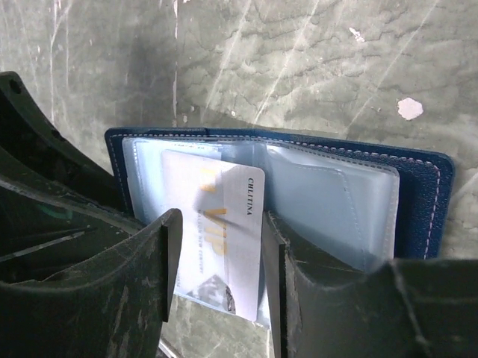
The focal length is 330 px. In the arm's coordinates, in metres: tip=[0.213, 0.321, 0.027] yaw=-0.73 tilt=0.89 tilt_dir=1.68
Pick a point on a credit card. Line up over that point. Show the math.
Credit card: pixel (210, 186)
Going straight down, the gripper lands at: (226, 216)
Error right in the picture ≈ -0.007 m
Error up in the picture ≈ 0.014 m
Picture right, in the arm's axes = (cos(yaw), sin(yaw)) = (cos(-0.73), sin(-0.73)) = (0.745, -0.667)
Picture up, in the arm's axes = (-sin(yaw), cos(yaw)) = (0.667, 0.745)
Move = error right × picture right + error up × picture up = -0.007 × (0.745, -0.667) + 0.014 × (0.667, 0.745) = (0.004, 0.015) m
New position = tip + move = (0.213, 0.321) + (0.004, 0.015) = (0.217, 0.336) m
Distance to move = √(0.004² + 0.015²) = 0.016 m
Lined up already (within 0.02 m)? 0.016 < 0.02, so yes
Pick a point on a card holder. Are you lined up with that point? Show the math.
Card holder: pixel (427, 201)
Going straight down, the gripper lands at: (226, 216)
Error right in the picture ≈ 0.077 m
Error up in the picture ≈ 0.026 m
Picture right, in the arm's axes = (cos(yaw), sin(yaw)) = (cos(-0.73), sin(-0.73)) = (0.745, -0.667)
Picture up, in the arm's axes = (-sin(yaw), cos(yaw)) = (0.667, 0.745)
Move = error right × picture right + error up × picture up = 0.077 × (0.745, -0.667) + 0.026 × (0.667, 0.745) = (0.075, -0.032) m
New position = tip + move = (0.213, 0.321) + (0.075, -0.032) = (0.288, 0.289) m
Distance to move = √(0.075² + (-0.032)²) = 0.082 m
Lined up (within 0.02 m)? 0.082 ≥ 0.02, so no
